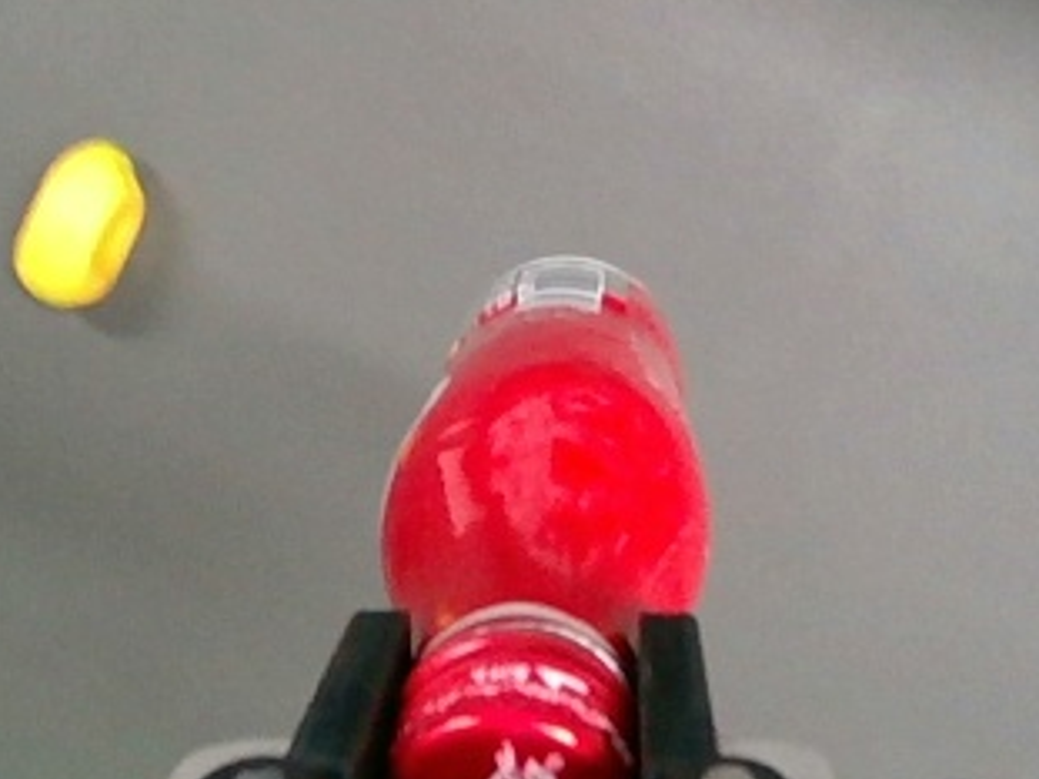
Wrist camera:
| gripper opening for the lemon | 55 mm |
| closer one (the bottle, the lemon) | The bottle |
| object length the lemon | 82 mm |
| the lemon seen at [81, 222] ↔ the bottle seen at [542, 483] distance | 500 mm |
